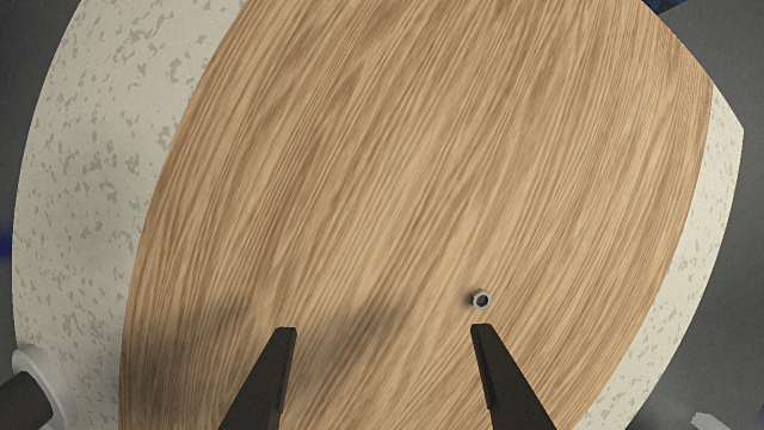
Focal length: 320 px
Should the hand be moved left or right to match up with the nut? Right
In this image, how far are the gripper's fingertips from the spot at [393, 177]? 7.0 cm
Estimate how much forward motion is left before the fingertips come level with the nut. 2.8 cm
